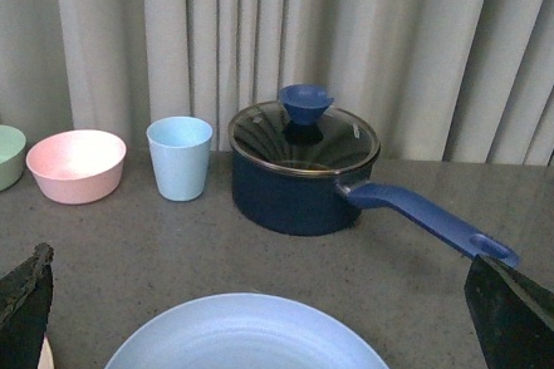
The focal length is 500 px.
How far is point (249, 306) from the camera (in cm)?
42.0
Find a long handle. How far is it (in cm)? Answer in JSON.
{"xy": [368, 195], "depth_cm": 46.9}
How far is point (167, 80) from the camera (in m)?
0.64
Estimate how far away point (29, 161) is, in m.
0.58
